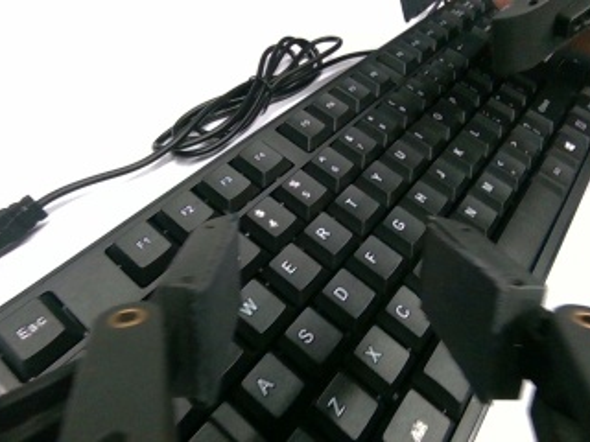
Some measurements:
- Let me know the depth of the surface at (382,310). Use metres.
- approx. 0.131 m
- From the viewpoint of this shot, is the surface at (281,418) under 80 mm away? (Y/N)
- N
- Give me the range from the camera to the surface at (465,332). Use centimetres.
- approx. 8.0 cm
